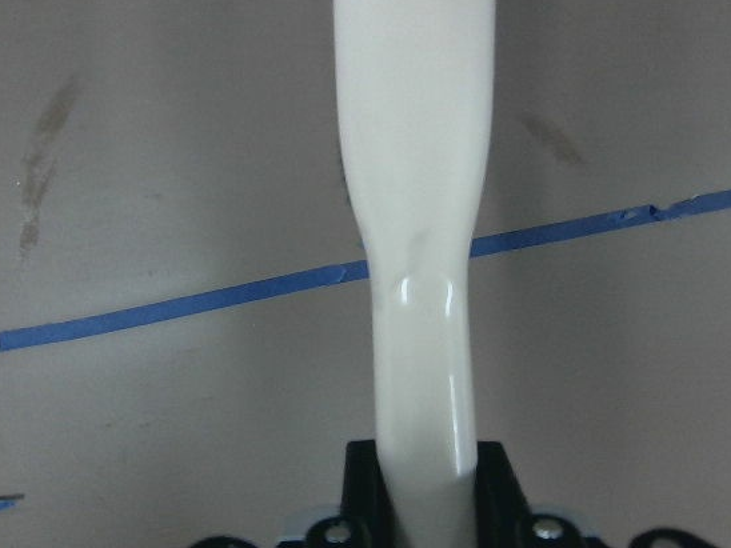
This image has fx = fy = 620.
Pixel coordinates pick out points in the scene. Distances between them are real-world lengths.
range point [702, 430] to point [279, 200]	270 millimetres.
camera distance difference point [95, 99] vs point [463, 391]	178 millimetres.
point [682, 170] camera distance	334 millimetres.
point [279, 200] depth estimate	327 millimetres.
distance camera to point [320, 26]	318 millimetres.
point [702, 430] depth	350 millimetres.
